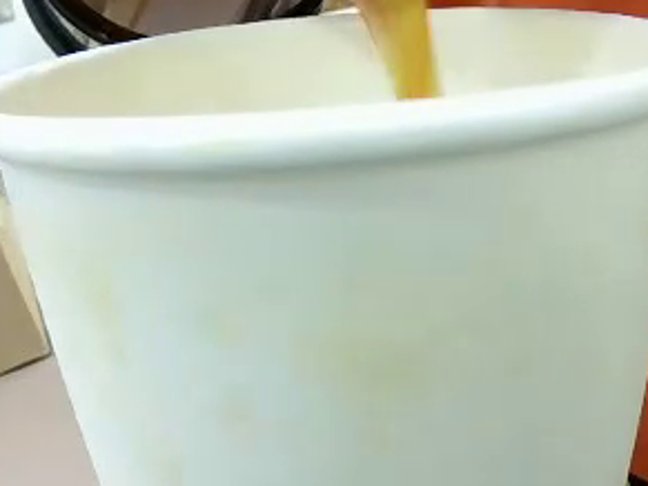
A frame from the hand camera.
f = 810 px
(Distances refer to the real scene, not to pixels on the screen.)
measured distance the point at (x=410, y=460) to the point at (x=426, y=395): 7 mm
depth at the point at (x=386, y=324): 62 mm
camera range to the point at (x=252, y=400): 66 mm
